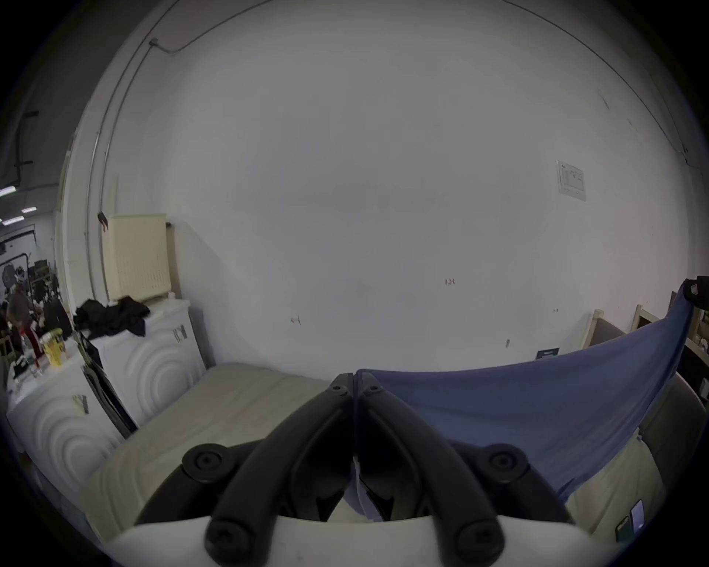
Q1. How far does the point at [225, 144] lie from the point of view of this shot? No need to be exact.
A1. 761 millimetres

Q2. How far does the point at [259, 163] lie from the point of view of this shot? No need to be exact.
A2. 767 millimetres

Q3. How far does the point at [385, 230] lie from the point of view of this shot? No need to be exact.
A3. 762 millimetres

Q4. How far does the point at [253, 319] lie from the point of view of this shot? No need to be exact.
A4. 954 millimetres

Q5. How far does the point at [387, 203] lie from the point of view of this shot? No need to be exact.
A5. 737 millimetres

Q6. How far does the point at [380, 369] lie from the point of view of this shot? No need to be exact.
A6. 900 millimetres

